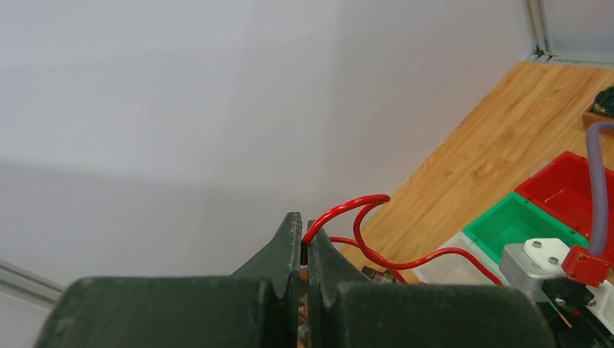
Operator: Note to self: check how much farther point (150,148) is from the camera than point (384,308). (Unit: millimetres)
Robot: 553
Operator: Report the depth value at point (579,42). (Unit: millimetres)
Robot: 854
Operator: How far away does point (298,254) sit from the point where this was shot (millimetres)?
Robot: 100
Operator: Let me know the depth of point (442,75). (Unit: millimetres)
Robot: 827
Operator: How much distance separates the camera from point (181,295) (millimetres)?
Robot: 33
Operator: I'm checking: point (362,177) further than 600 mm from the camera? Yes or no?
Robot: yes
